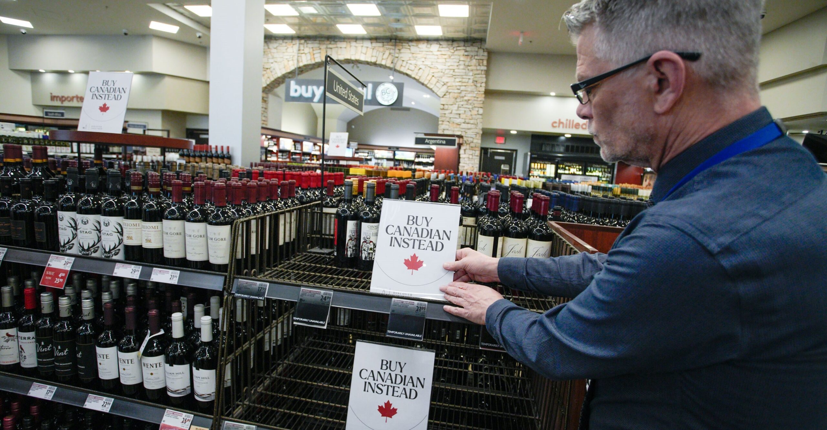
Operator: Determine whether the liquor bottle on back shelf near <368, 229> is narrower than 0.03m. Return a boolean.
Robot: False
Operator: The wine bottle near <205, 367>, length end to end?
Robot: Around 0.30m, longest side.
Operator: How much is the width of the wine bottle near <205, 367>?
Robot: Looks like 0.08m.
